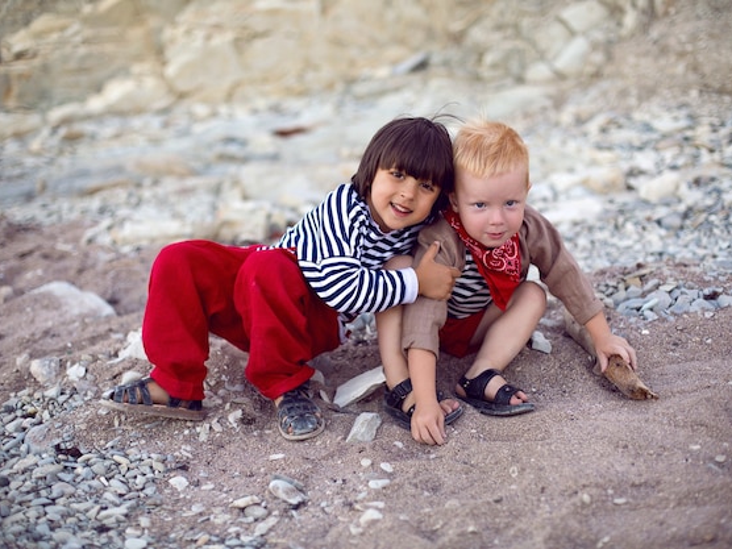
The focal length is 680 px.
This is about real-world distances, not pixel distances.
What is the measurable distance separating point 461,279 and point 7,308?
274 cm

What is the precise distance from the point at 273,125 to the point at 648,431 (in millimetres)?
6860

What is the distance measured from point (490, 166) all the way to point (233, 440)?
142cm

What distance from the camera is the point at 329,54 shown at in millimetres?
9688

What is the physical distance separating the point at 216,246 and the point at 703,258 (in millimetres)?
2619

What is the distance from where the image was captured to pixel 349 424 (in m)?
2.63

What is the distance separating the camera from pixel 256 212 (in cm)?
531

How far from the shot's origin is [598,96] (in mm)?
7328

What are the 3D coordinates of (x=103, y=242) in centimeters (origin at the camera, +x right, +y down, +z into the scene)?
(-204, -25, 530)

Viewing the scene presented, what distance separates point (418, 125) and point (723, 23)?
5.68m

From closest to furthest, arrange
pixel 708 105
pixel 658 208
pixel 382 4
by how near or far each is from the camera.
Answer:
pixel 658 208 < pixel 708 105 < pixel 382 4

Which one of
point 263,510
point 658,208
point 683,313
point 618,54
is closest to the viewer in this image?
point 263,510

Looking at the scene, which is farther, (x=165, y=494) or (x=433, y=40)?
(x=433, y=40)

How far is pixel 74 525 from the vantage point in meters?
2.08

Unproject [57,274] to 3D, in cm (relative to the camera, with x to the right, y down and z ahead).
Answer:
(-210, 0, 465)

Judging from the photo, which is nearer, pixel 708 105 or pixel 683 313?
pixel 683 313

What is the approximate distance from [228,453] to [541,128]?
556 centimetres

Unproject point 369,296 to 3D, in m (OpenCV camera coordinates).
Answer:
(0.01, 0.09, 2.58)

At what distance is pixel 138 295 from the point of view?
429cm

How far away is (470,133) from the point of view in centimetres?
263

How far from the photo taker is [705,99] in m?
6.28

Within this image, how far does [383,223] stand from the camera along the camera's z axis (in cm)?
274

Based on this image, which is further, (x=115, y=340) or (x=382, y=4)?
(x=382, y=4)
